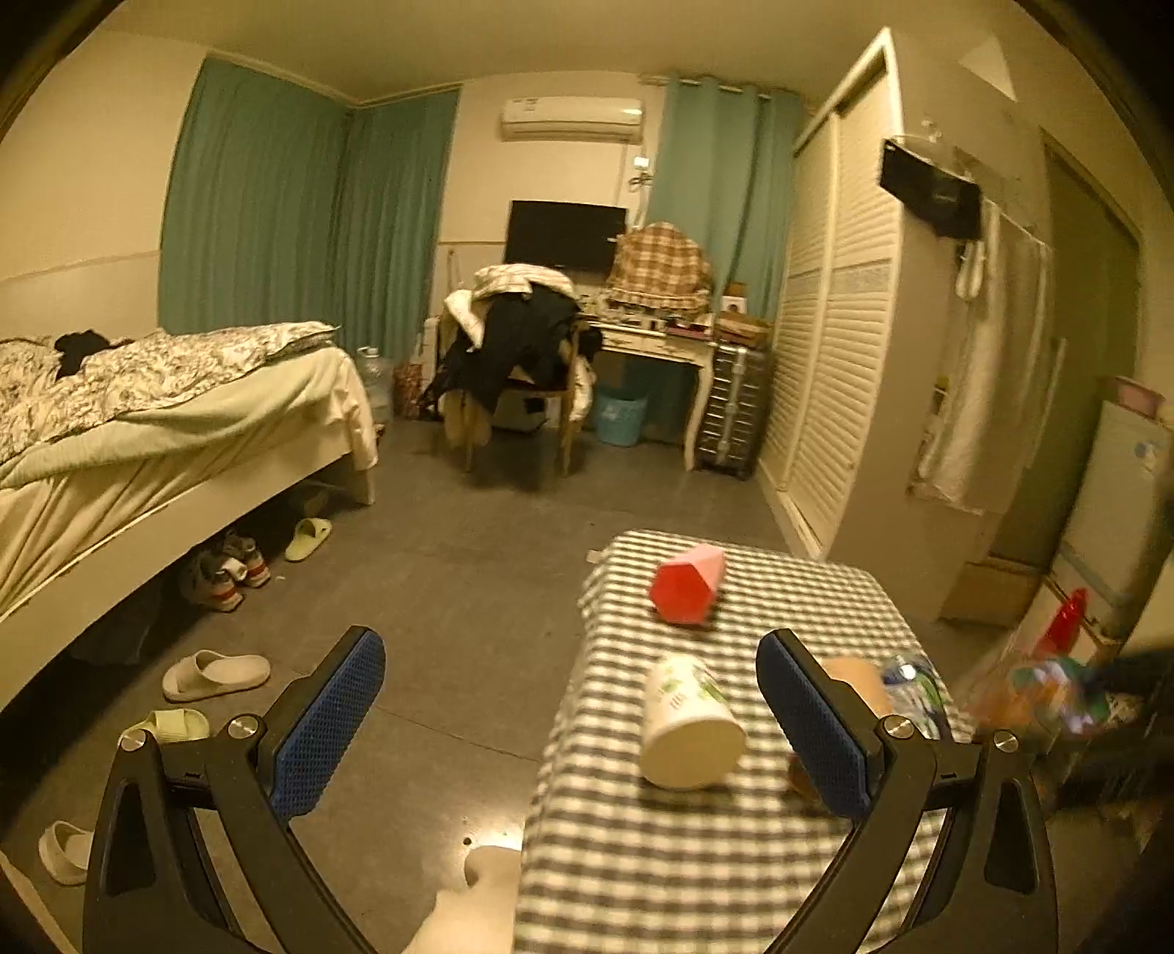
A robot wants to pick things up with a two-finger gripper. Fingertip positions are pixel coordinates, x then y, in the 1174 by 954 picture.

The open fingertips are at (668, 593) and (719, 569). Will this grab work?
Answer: No

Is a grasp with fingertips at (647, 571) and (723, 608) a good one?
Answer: Yes

